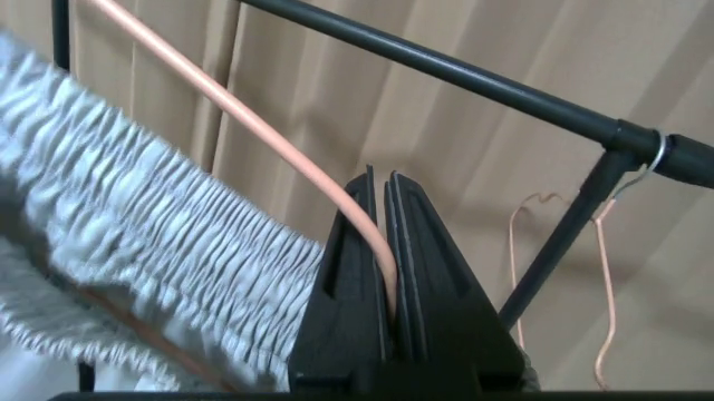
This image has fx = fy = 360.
Find the depth of the spot at (538, 241).
(A) 217.7 centimetres
(B) 57.6 centimetres
(C) 112.0 centimetres
B
How far back from the lens is the spot at (125, 48)?
(A) 35.1 centimetres
(B) 63.3 centimetres
B
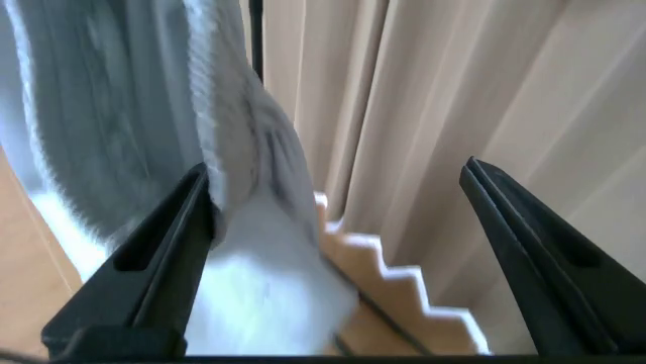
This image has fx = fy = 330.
Find the depth of the spot at (275, 87).
(A) 89.8 centimetres
(B) 187.8 centimetres
A
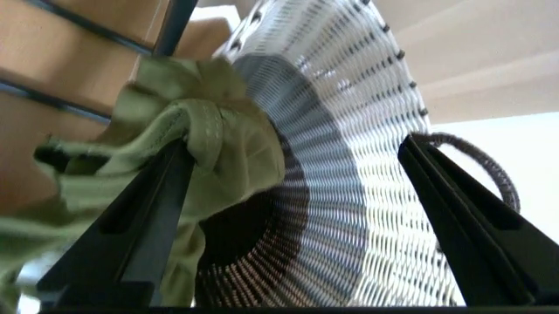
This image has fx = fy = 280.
Find the depth of the spot at (296, 174).
(A) 158.3 centimetres
(B) 99.0 centimetres
(C) 38.7 centimetres
(D) 61.9 centimetres
D
